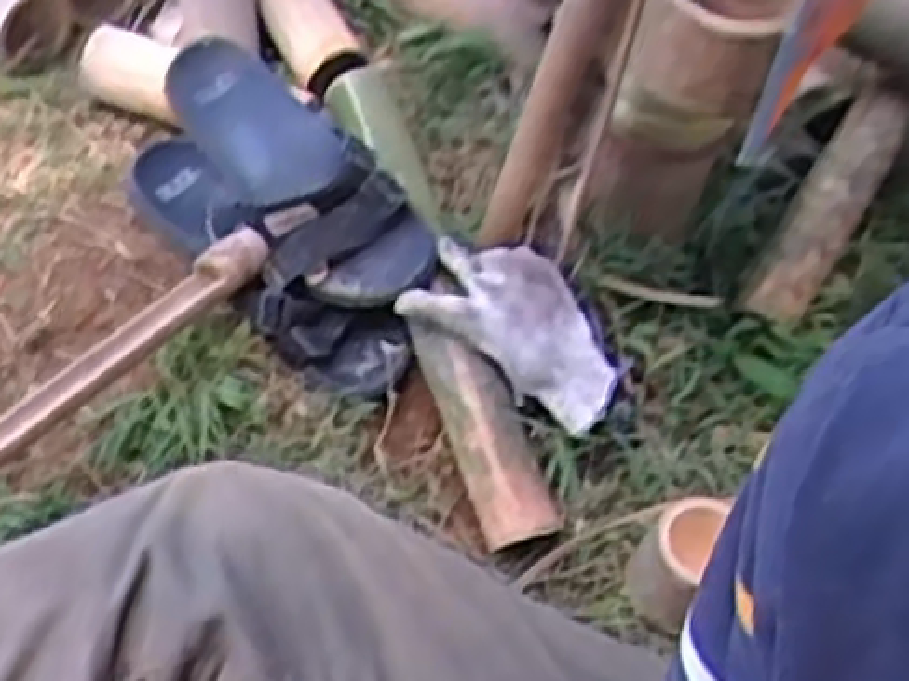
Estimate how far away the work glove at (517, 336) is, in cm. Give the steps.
Edges: (439, 255), (618, 382)
Actual size ~ 16.7 cm
Size in pixels = sqrt((618 - 439)**2 + (382 - 255)**2) = 219 px
Focal length ~ 1250 px
Distance = focal length * actual size / size in pixels = 1250 * 16.7 / 219 = 95.3 cm
